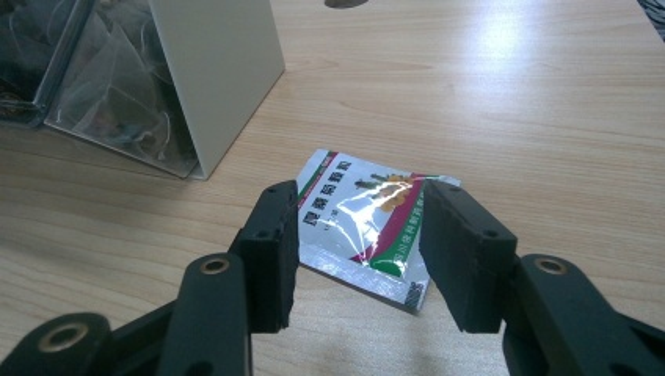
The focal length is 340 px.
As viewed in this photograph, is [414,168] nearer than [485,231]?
No

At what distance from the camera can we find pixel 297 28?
1.076 ft

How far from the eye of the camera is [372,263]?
15.3 centimetres

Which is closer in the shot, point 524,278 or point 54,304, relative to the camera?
point 524,278

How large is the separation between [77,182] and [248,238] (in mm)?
211

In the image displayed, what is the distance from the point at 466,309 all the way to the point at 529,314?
0.051ft

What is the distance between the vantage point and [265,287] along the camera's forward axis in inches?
2.87

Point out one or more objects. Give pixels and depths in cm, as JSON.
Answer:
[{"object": "small foil sachet", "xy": [369, 224], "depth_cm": 16.6}]

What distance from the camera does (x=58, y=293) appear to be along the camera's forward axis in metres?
0.168

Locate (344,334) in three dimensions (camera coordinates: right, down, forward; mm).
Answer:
(5, 60, 138)

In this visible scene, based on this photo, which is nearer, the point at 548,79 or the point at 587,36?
the point at 548,79

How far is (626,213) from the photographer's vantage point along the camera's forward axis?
0.159 metres

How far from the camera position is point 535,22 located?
27.6cm

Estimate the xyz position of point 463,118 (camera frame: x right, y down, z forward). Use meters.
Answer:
(0.082, -0.043, 0.212)

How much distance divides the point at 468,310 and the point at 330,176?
12.2 centimetres

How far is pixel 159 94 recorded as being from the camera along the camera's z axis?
17.4 cm

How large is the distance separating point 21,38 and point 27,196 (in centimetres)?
9.7

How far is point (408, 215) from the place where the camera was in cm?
16.5
